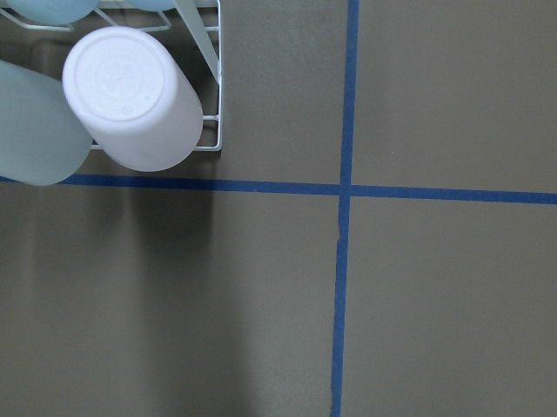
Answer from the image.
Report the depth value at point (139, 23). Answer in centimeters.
36.0 cm
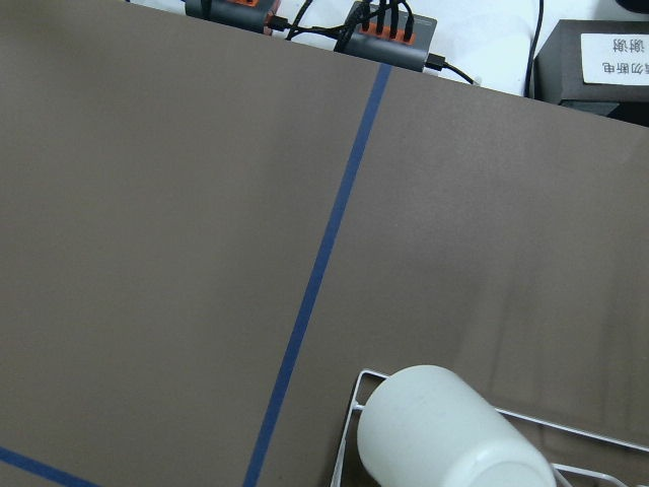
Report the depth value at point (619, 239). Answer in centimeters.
36.1 cm
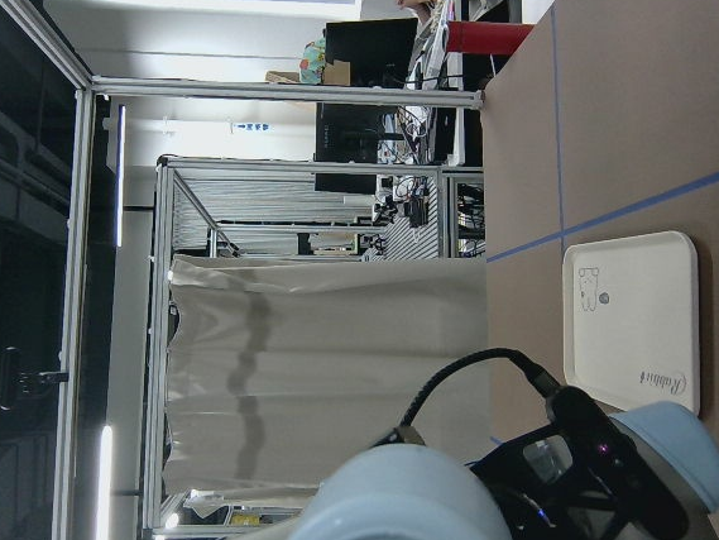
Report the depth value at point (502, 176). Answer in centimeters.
125.0 cm
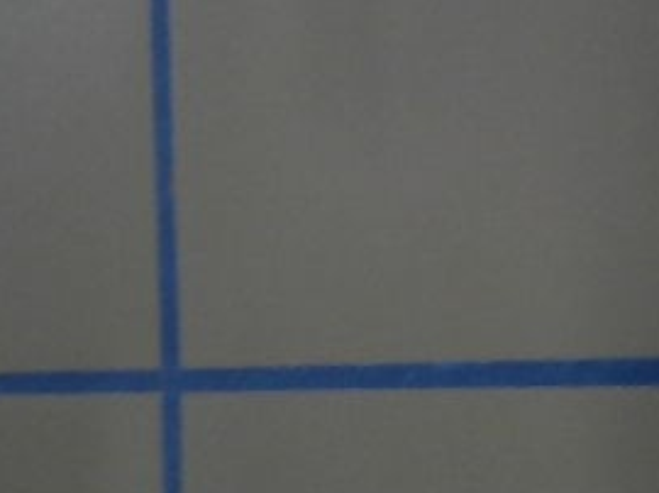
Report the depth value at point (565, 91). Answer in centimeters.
40.6 cm
